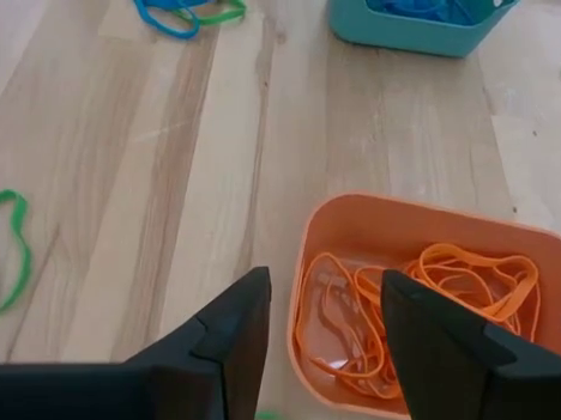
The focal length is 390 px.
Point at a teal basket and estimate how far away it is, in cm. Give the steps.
Pixel: (365, 25)
Opposite edges: (332, 28), (490, 28)
Apparent size = 490 - 332 = 158 px
Real size ≈ 13.1 cm
Distance from the camera = focal length * real size / apparent size = 390 * 13.1 / 158 = 32.3 cm
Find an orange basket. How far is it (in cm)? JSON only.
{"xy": [372, 229], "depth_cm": 21.9}
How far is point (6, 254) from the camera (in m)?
0.22
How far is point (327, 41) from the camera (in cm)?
34.0
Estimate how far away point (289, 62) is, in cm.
32.1
